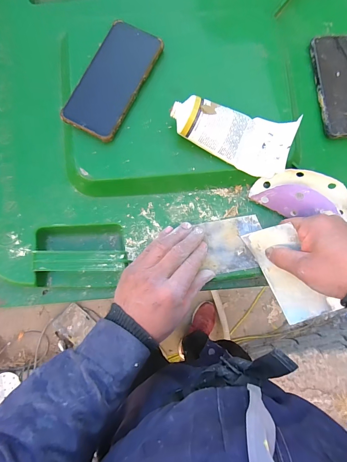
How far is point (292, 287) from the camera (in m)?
0.357
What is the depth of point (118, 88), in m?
0.376
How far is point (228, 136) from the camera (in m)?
0.346
